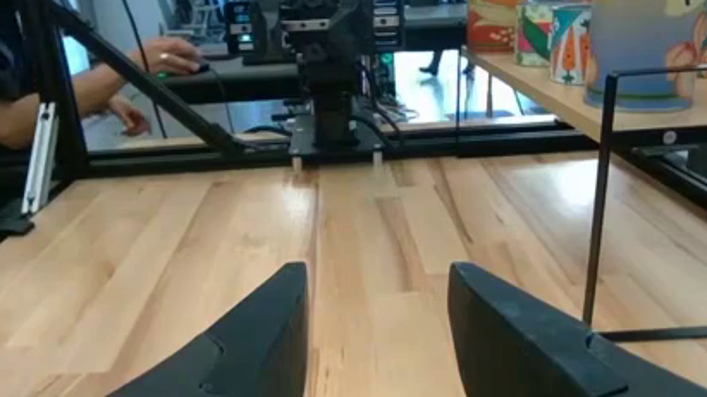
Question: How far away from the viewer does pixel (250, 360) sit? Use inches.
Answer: Around 2.6 inches.

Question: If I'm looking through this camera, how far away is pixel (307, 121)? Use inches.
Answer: The depth is 32.7 inches.

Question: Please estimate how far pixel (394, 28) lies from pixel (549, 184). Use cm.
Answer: The distance is about 25.3 centimeters.

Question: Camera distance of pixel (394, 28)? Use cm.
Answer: About 57.2 centimeters from the camera.

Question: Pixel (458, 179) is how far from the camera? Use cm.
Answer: It's 67.9 centimeters away.

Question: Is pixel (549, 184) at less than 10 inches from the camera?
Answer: No.

